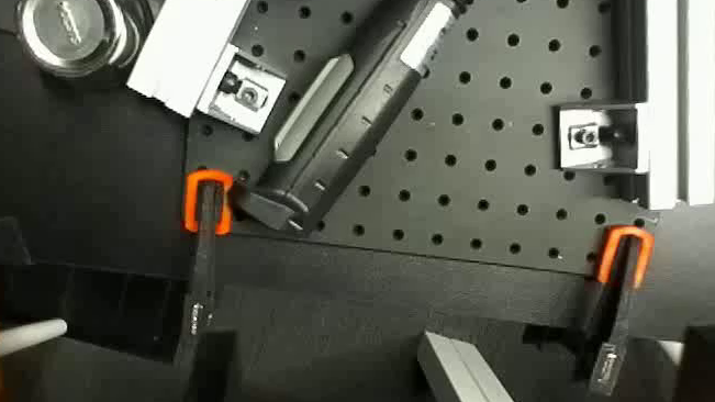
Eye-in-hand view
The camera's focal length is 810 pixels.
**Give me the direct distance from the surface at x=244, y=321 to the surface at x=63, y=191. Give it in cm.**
around 97.9 cm

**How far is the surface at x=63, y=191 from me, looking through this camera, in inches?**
around 22.2 in

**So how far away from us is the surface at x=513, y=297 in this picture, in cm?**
around 57.3 cm

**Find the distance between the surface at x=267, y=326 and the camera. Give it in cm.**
around 151.8 cm

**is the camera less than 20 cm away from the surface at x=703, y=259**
no

